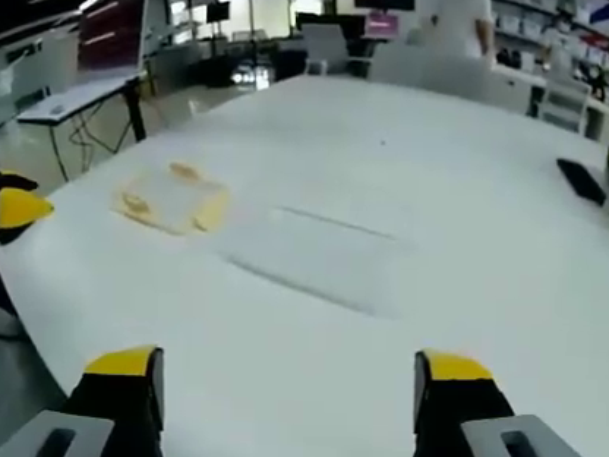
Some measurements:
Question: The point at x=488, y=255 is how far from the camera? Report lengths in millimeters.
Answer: 313 mm

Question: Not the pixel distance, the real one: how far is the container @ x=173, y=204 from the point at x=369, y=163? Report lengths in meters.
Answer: 0.308 m

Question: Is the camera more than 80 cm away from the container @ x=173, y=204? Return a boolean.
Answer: False

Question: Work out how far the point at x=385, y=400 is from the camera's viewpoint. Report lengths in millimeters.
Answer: 197 mm

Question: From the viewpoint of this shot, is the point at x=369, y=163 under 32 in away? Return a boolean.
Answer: True

